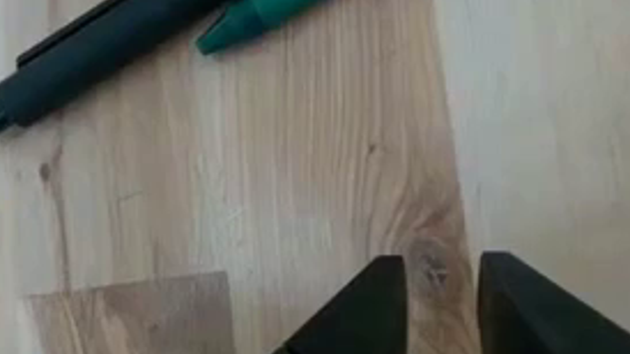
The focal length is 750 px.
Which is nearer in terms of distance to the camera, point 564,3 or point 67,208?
point 564,3

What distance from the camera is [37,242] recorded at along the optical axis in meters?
0.15

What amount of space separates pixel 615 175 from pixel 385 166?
39mm

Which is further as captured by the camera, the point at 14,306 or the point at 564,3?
the point at 14,306

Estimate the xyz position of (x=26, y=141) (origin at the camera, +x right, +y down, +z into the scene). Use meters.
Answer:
(-0.056, -0.007, 0.151)

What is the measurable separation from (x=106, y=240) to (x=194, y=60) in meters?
0.04

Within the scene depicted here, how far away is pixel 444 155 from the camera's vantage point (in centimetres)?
12.9

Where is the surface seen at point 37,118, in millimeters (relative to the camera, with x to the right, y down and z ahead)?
(-53, -11, 147)

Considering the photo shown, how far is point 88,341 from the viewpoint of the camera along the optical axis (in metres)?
0.14

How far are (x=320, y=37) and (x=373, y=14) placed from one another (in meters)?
0.01

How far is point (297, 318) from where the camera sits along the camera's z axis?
132 millimetres

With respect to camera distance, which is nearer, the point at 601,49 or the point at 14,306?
the point at 601,49

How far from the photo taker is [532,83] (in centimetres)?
12.6

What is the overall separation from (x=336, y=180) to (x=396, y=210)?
1.2cm

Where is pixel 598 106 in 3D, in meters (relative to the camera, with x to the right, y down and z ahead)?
(0.048, -0.012, 0.123)

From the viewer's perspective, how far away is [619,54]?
123 millimetres

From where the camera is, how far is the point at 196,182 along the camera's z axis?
0.460 feet

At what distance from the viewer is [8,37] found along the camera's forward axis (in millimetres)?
155

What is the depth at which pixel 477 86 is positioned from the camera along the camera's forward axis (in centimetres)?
12.9

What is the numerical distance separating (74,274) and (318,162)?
0.05m

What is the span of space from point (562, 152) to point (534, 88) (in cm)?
1.2
